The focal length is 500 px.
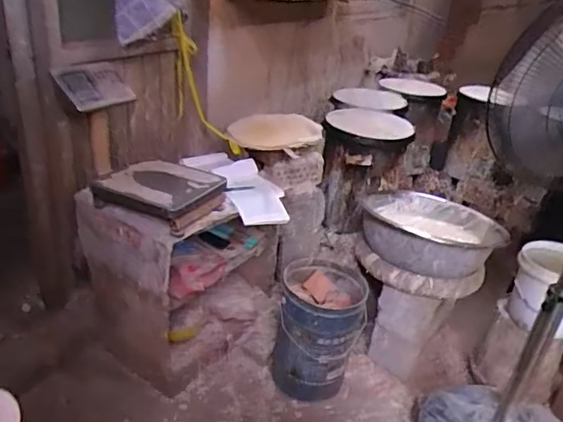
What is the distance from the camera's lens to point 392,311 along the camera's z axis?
6.319ft

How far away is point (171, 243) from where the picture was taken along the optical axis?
1488 millimetres

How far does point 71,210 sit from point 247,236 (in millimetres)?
644

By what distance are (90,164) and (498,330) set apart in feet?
5.175

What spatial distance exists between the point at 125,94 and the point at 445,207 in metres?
1.322

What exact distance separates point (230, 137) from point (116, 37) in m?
0.558

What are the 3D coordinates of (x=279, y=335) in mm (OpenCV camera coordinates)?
(-10, 503, 2013)

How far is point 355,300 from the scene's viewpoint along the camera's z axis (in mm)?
1802

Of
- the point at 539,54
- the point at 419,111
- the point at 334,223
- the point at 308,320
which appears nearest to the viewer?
the point at 539,54

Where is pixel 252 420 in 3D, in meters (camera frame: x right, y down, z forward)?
(-0.102, 0.731, 1.743)

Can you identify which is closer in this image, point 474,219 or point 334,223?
point 474,219

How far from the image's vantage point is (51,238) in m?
1.847

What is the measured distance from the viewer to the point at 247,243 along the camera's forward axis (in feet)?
6.378

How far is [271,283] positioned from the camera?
216.3cm

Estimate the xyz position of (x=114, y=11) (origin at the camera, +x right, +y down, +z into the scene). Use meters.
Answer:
(-0.514, -0.612, 1.537)

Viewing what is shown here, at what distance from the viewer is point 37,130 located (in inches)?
64.28

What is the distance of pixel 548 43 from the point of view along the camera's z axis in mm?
1062

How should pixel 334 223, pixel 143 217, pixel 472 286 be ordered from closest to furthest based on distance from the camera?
1. pixel 143 217
2. pixel 472 286
3. pixel 334 223

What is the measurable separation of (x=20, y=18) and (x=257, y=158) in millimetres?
898

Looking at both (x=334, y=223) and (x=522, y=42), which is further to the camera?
(x=334, y=223)

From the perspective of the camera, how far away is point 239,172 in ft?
6.116

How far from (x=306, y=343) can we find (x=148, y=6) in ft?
3.816
